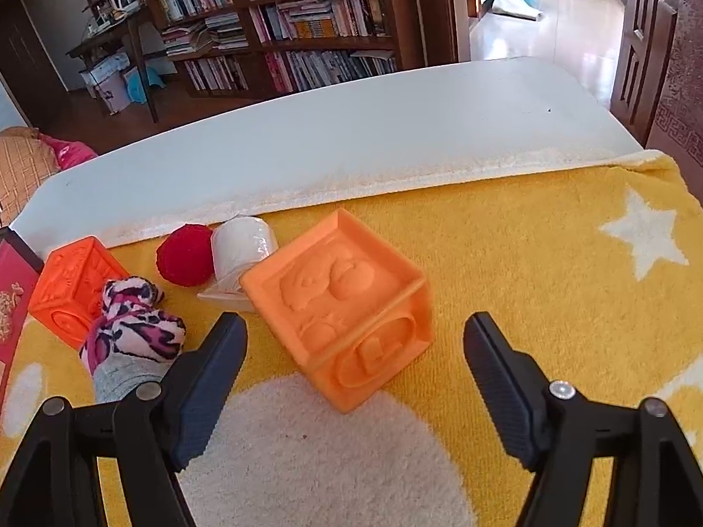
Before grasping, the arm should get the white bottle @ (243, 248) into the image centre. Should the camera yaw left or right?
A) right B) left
B
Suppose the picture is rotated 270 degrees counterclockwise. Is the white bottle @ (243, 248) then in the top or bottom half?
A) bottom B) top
B
